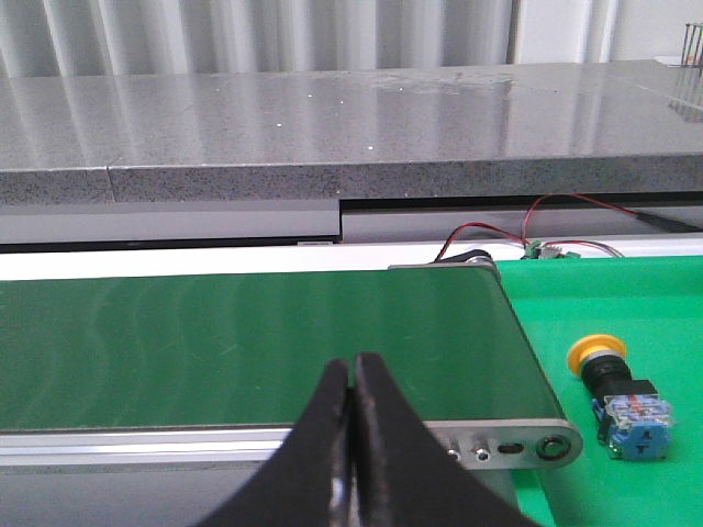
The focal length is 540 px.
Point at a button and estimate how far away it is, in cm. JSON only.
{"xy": [617, 393], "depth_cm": 32.3}
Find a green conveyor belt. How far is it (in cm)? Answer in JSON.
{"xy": [253, 346], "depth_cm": 31.5}
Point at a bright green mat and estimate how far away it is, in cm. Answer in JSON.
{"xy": [615, 296], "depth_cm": 46.4}
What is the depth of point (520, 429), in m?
0.252
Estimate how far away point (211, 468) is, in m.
0.267
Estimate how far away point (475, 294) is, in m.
0.358
